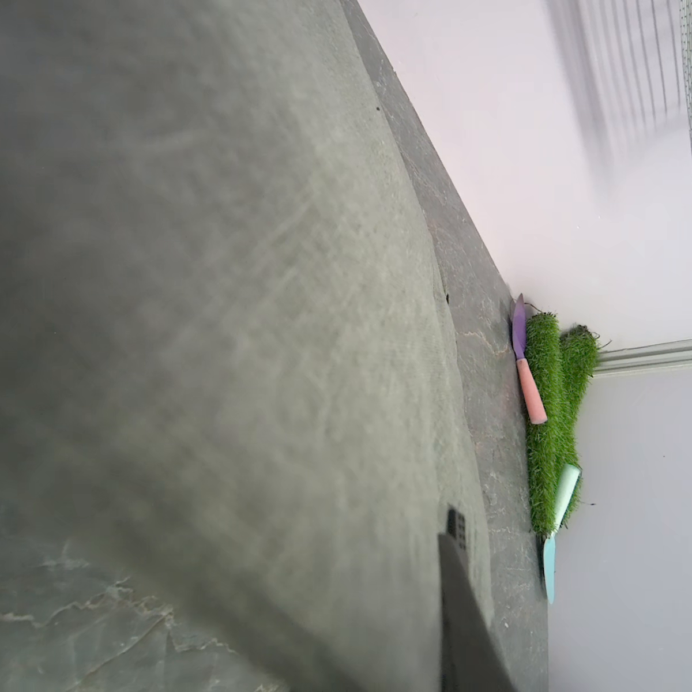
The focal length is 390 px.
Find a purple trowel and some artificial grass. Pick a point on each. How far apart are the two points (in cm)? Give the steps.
Purple trowel: pixel (534, 405), depth ≈ 62.2 cm
Artificial grass: pixel (553, 448), depth ≈ 63.7 cm
Difference in the image plane ≈ 7.8 cm
Depth difference = 63.7 − 62.2 = 1.5 cm
Total distance = √(difference in the image plane² + depth difference²) = √(7.8² + 1.5²) = 7.9 cm
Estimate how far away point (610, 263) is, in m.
0.632
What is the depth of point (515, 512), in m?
0.550
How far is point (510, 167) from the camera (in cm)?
53.2
